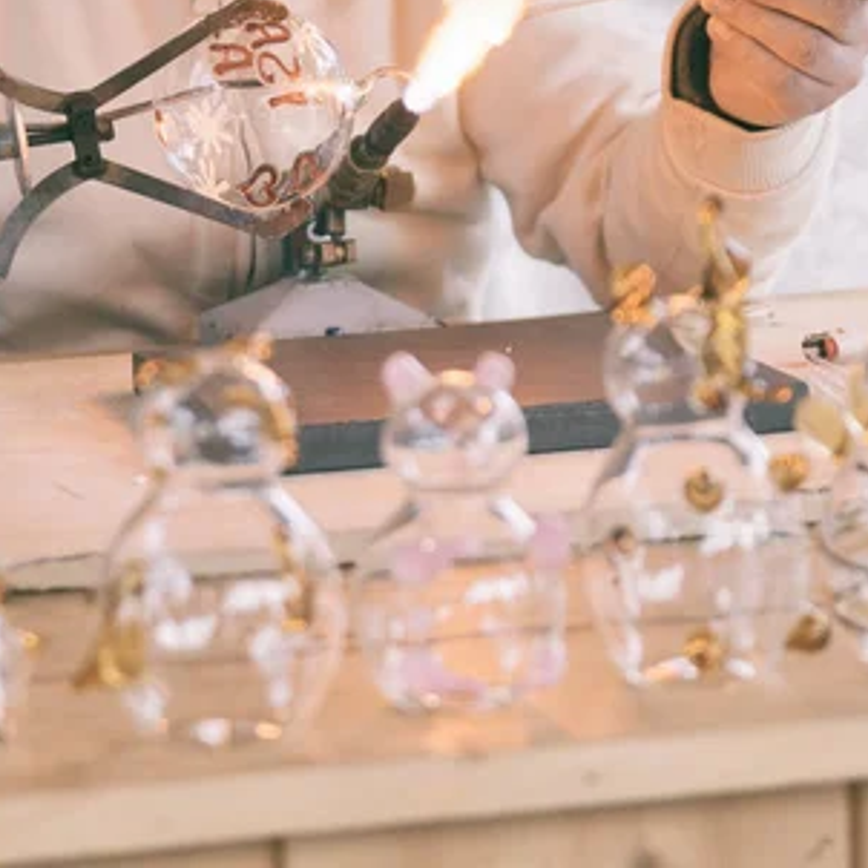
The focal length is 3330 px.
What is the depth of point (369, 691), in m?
1.095
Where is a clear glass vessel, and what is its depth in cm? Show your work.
Location: (217, 567)
Edges: (217, 745), (219, 352)
Size in pixels = √((219 − 217)² + (745 − 352)²) = 393 px
Actual size ≈ 12.7 cm
Distance = focal length × actual size / size in pixels = 3330 × 12.7 / 393 = 107.6 cm
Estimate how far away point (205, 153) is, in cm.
150.6
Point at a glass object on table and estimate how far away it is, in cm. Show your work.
Location: (696, 490)
Edges: (702, 208), (708, 679)
Size in pixels = √((708 − 702)² + (679 − 208)²) = 471 px
Actual size ≈ 15.9 cm
Distance = focal length × actual size / size in pixels = 3330 × 15.9 / 471 = 112.4 cm
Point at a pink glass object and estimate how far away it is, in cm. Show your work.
Location: (458, 550)
Edges: (452, 372), (467, 708)
Size in pixels = √((467 − 452)² + (708 − 372)²) = 336 px
Actual size ≈ 10.9 cm
Distance = focal length × actual size / size in pixels = 3330 × 10.9 / 336 = 108.0 cm
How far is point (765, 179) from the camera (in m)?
1.605
